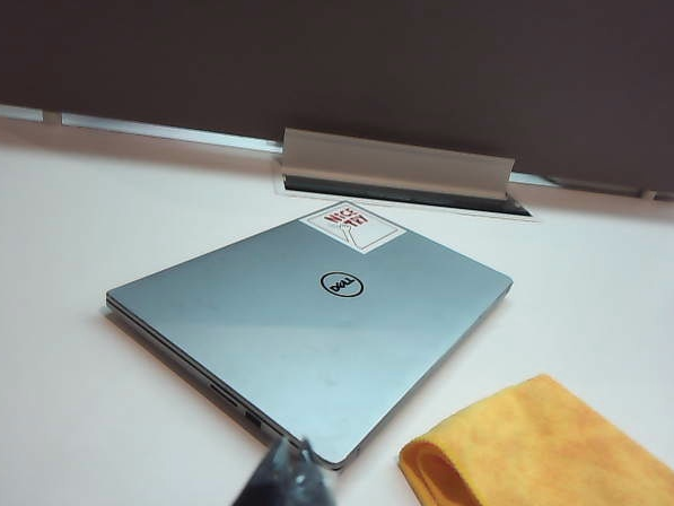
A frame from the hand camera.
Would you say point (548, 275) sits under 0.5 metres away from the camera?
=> Nope.
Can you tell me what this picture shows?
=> A closed silver-blue Dell laptop lies on a white surface beside a folded yellow-orange cloth, with a dark panel and a metal fixture behind it.
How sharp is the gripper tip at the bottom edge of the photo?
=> Dark and blurry
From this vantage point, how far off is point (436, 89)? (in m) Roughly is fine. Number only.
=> 0.75
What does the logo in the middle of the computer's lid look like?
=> It is a dark circle with the word DELL inside it.
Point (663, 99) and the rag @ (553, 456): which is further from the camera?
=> point (663, 99)
